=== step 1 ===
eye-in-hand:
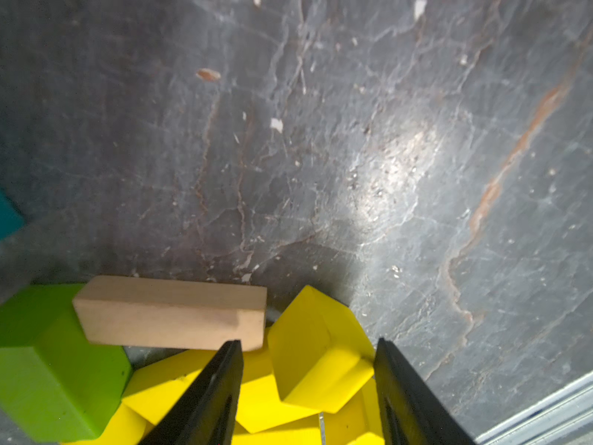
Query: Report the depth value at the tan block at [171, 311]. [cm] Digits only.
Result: 10
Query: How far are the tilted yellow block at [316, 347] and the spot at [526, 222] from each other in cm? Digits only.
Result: 10
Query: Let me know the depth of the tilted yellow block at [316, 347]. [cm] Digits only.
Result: 9
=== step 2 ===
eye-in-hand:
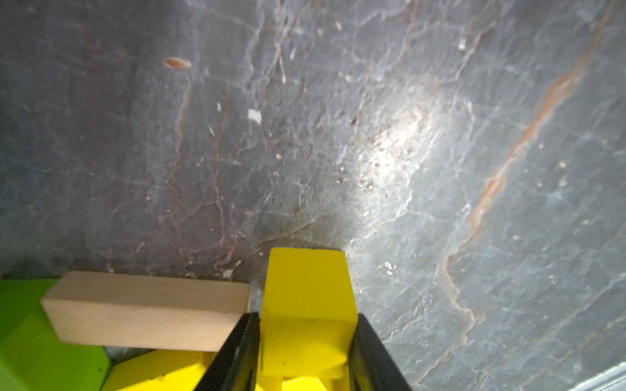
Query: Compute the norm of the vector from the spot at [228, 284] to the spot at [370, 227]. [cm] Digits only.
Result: 6
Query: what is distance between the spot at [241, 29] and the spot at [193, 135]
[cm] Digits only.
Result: 3
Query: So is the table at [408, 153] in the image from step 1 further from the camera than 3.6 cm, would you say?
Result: Yes.
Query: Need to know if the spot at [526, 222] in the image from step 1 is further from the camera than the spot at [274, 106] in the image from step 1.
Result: Yes.
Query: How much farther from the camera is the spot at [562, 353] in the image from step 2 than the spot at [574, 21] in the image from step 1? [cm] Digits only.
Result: 8
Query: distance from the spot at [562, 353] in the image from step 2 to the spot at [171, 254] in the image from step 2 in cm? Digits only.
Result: 20
